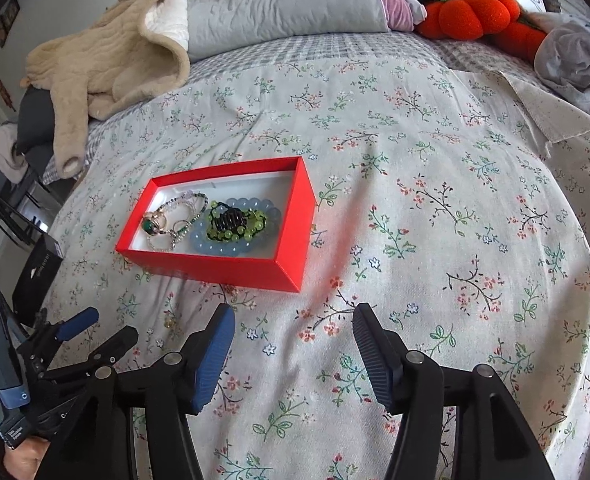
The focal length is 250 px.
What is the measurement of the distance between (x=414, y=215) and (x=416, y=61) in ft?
1.074

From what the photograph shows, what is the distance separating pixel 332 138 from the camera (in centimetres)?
28.2

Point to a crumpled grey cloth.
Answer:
[577, 62]

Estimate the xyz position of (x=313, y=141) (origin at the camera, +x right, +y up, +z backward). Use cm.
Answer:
(2.2, 11.9, -28.8)

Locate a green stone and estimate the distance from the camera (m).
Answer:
(152, 226), 0.219 m

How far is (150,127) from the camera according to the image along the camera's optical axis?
47.9 centimetres

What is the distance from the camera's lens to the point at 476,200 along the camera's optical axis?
0.197 m

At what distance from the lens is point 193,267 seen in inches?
7.63

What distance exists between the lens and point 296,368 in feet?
0.545

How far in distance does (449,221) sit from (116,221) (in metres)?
0.433

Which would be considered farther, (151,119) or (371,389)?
(151,119)

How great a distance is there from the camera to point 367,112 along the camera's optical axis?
0.328m

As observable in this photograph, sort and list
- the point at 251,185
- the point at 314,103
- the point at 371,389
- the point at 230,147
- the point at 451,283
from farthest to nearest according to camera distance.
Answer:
1. the point at 314,103
2. the point at 230,147
3. the point at 251,185
4. the point at 451,283
5. the point at 371,389

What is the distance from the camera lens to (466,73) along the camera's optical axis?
0.952ft

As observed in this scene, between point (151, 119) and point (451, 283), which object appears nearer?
point (451, 283)

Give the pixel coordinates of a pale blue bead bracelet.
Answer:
(274, 222)

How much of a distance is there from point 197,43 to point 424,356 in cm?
87.4

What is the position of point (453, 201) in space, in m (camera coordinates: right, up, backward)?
(0.151, 0.038, -0.204)

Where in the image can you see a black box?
(37, 271)

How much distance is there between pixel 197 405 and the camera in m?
0.062

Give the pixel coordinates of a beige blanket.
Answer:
(111, 66)

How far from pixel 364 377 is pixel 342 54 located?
19.22 inches
